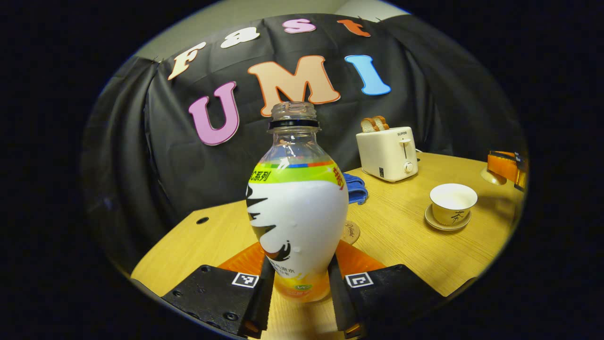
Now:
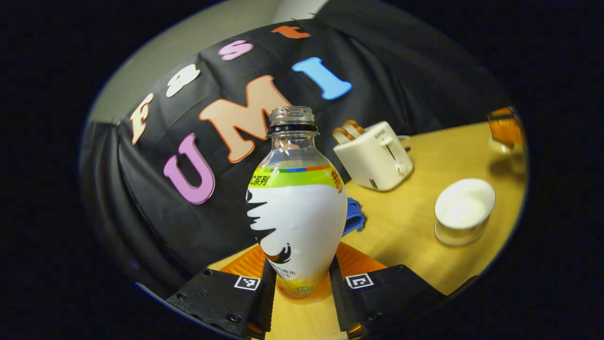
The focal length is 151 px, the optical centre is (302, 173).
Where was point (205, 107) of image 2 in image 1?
[255, 64]
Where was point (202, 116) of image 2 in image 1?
[250, 70]
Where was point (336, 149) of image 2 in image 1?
[358, 135]
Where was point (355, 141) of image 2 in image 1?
[379, 132]
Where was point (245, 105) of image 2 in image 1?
[293, 73]
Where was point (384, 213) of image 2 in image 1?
[384, 196]
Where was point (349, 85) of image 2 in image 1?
[388, 89]
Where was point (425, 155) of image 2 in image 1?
[429, 168]
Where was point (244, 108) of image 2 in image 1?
[291, 75]
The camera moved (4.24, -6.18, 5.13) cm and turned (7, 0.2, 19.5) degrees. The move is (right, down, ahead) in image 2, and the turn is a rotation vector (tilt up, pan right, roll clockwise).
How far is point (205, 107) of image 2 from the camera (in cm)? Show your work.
In image 1: (255, 64)
Lens distortion: too large to triangulate
Depth ~ 52.2 cm
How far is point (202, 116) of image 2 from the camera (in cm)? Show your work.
In image 1: (250, 70)
Lens distortion: too large to triangulate
Depth ~ 52.3 cm
